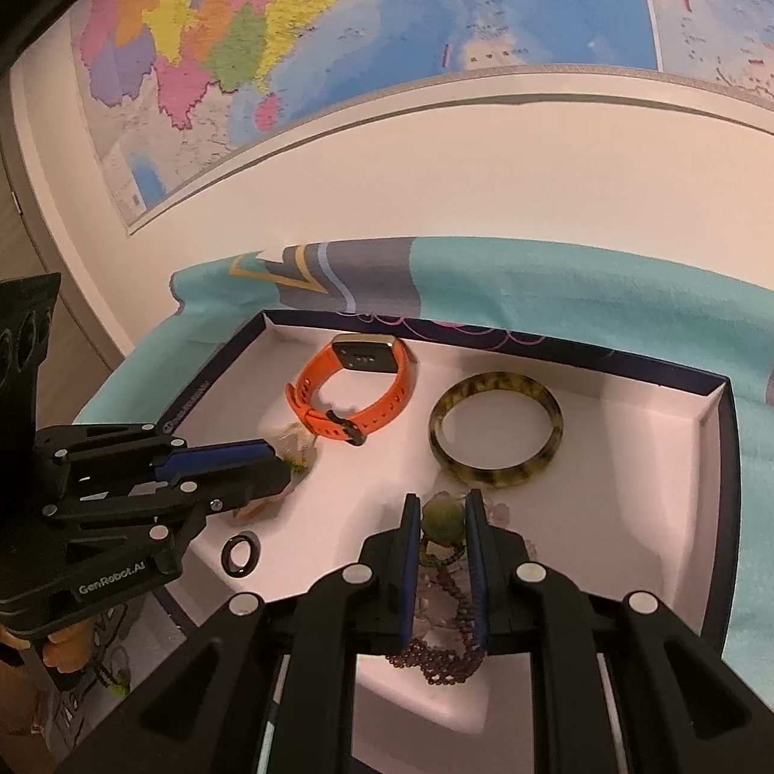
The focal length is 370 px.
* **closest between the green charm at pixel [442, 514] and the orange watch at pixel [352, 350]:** The green charm.
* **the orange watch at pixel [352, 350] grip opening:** 6.7 centimeters.
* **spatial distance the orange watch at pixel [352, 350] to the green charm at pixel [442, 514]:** 11.9 centimeters.
